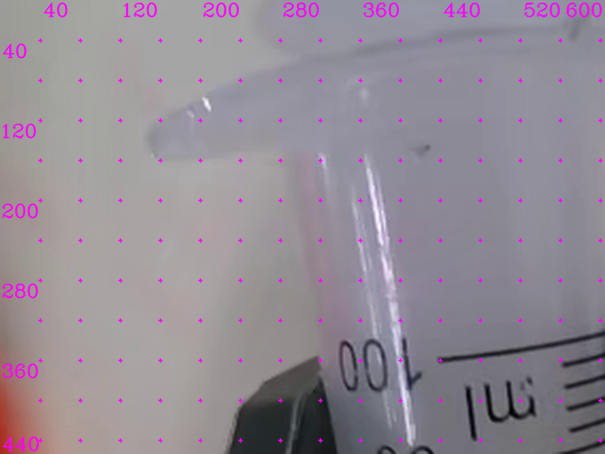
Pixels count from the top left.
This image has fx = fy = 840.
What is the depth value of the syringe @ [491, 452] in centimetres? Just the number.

7.1

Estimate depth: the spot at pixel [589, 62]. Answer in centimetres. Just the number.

7.6

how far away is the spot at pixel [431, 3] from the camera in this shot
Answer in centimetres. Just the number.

7.3

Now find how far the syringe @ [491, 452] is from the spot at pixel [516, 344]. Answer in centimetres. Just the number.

1.0

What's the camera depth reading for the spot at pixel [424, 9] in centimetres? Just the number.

7.4

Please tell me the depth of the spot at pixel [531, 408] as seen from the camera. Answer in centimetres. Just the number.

7.1

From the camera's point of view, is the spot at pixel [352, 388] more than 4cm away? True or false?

True

